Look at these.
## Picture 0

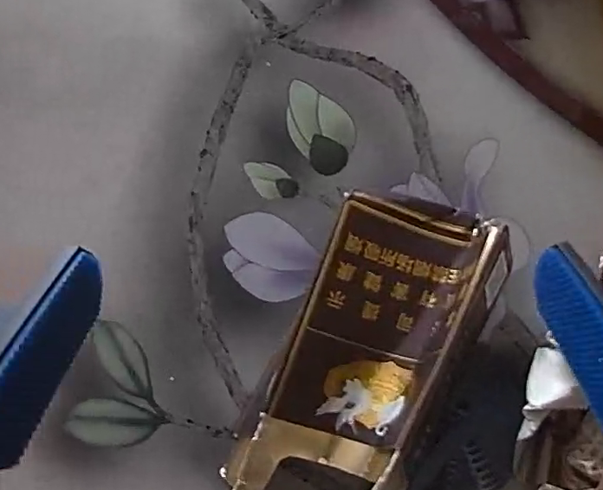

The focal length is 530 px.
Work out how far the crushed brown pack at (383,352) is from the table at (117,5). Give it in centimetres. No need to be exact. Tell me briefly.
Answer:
Straight line: 16 centimetres.
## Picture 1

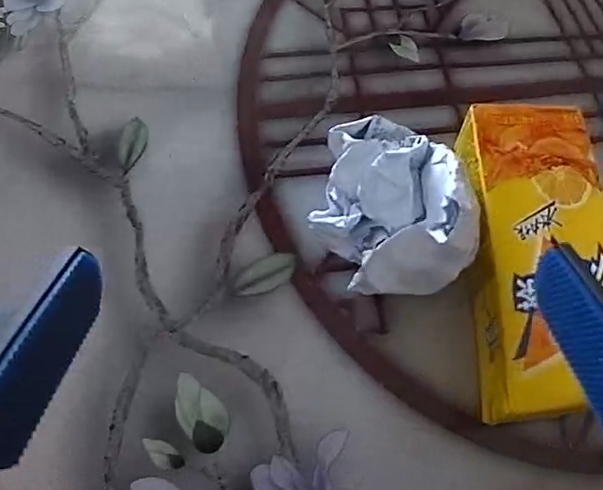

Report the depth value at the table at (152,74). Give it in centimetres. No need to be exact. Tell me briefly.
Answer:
27 centimetres, roughly.
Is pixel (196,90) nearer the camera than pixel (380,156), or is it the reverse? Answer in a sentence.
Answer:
Pixel (380,156) is the nearer one.
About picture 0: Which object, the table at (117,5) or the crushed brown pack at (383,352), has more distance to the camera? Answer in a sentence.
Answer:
The table is further.
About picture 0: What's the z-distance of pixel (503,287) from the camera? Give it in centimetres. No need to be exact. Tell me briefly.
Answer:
About 15 centimetres.
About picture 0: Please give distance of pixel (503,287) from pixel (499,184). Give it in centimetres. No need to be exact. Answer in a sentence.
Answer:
I'd say 3 centimetres.
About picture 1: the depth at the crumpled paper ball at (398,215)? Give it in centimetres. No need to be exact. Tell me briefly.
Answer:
Roughly 19 centimetres from the viewpoint.
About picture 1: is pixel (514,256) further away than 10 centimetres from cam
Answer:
Yes.
